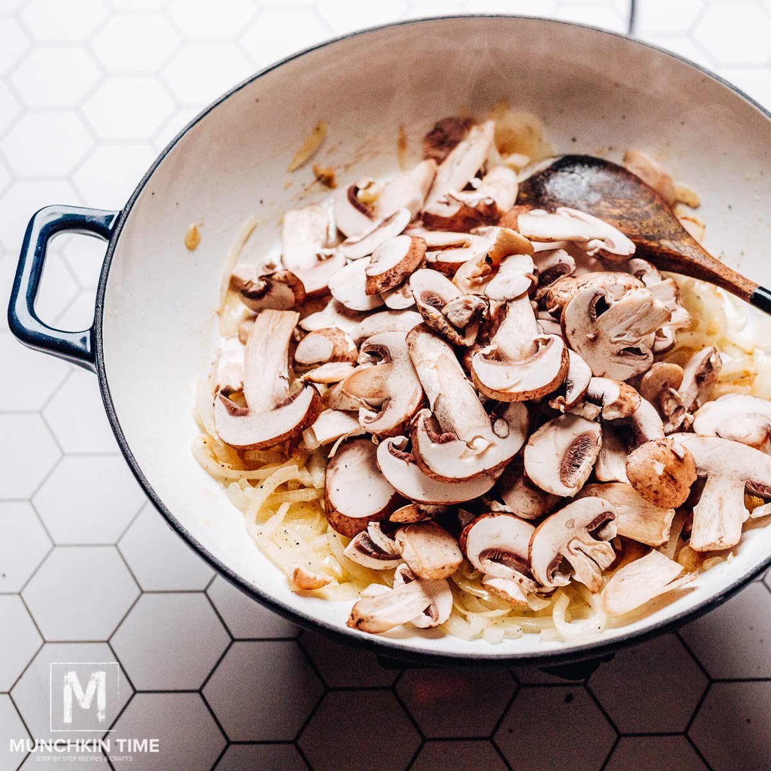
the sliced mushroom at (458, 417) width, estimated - 1.7 inches
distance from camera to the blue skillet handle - 17.2 inches
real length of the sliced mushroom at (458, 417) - 2.5 inches
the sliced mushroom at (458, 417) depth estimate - 16.4 inches
